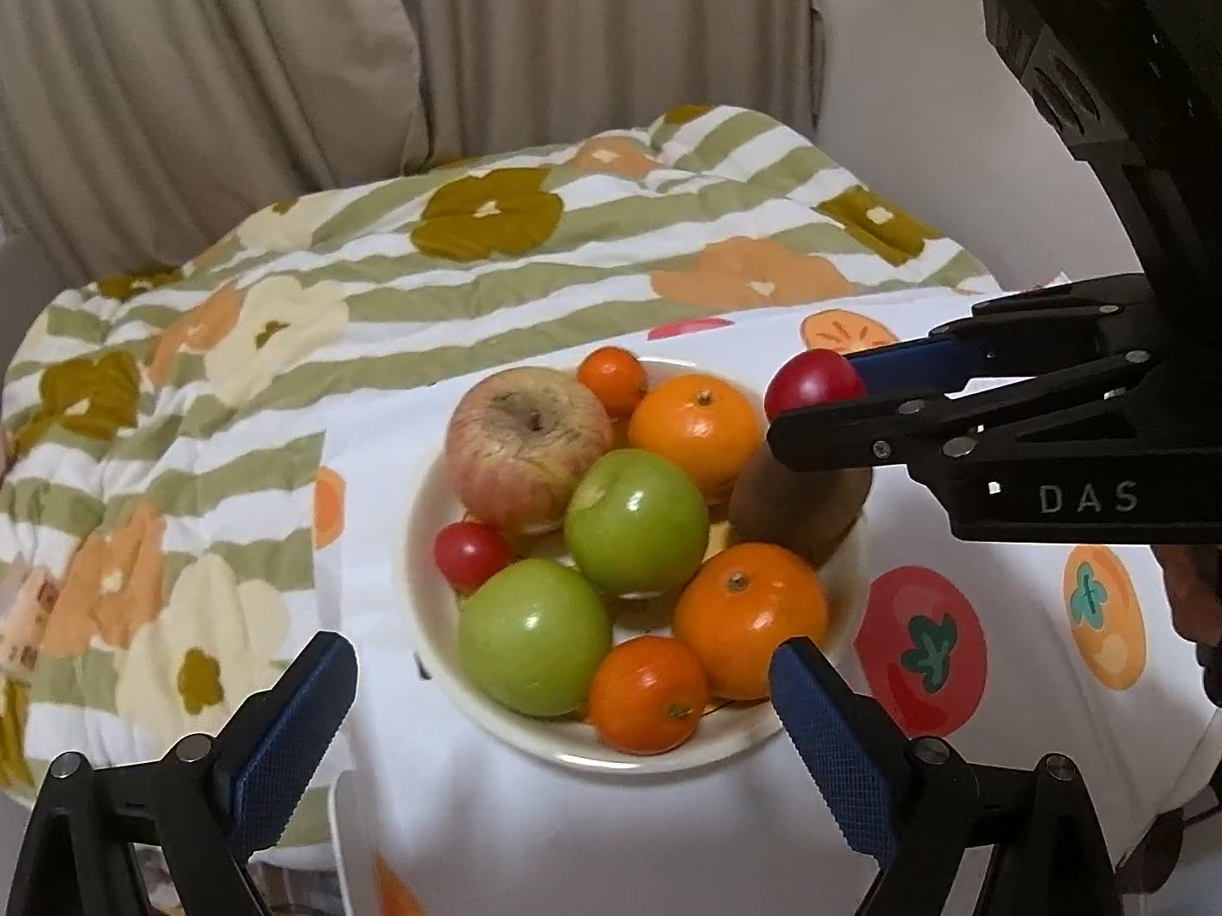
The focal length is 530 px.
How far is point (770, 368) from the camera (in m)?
0.301
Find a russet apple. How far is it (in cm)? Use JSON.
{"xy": [528, 459], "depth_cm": 19.5}
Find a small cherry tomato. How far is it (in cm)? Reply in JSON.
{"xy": [471, 553], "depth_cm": 20.9}
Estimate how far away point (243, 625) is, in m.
0.448
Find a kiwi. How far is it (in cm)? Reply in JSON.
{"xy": [804, 508], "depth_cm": 18.2}
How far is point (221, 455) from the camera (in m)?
0.586
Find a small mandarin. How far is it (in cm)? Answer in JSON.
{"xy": [648, 694], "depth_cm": 14.9}
